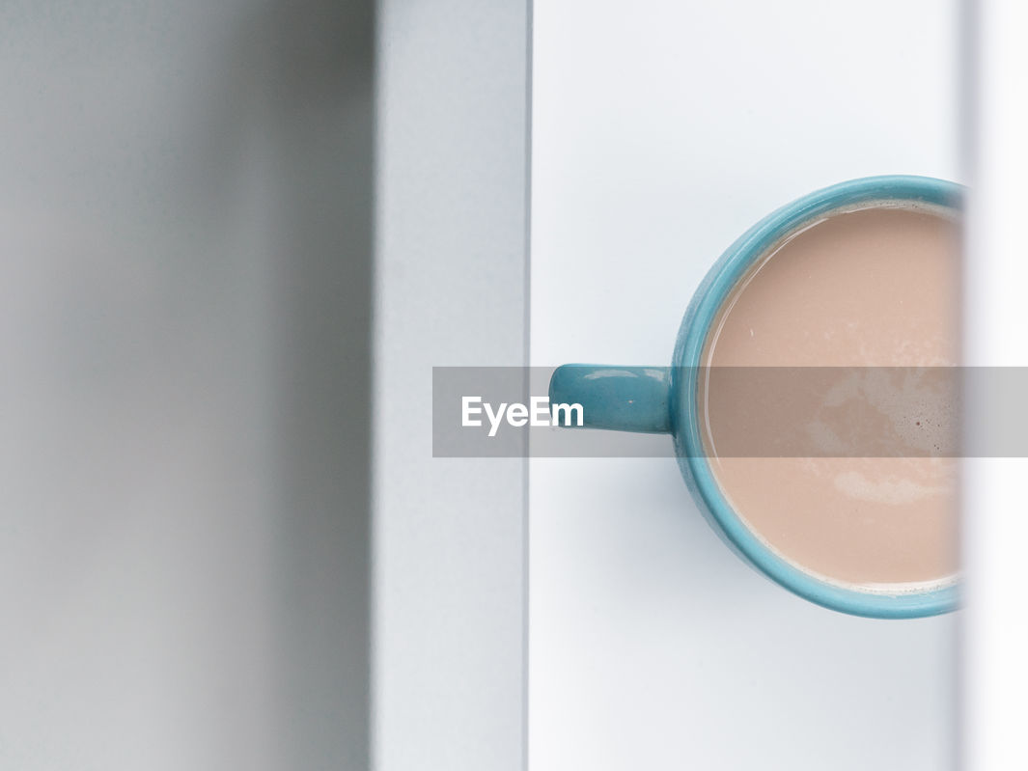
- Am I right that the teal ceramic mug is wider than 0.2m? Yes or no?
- no
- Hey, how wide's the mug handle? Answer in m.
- 0.013m
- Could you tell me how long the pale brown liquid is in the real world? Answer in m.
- 0.082m
